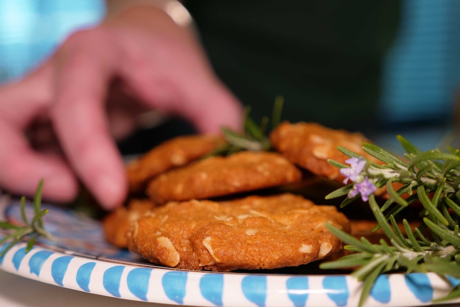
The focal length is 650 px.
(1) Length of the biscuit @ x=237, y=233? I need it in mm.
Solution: 73 millimetres
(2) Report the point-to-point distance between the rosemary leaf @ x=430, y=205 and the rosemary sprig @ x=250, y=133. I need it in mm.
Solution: 124 millimetres
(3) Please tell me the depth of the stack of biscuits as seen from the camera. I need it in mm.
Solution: 242 millimetres
